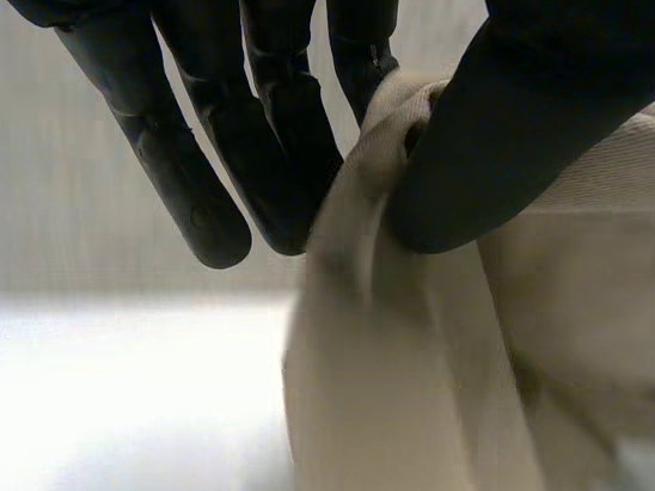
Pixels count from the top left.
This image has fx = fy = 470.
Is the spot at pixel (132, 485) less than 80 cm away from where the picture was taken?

yes

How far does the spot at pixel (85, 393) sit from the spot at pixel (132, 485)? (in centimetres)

13.9 cm

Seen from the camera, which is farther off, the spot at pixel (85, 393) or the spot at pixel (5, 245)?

the spot at pixel (5, 245)

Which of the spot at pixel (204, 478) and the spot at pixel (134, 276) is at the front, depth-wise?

the spot at pixel (204, 478)

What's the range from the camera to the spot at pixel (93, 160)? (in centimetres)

59.1 cm

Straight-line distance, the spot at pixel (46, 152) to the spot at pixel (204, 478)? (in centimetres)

43.4 cm

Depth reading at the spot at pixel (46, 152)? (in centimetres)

57.7 cm

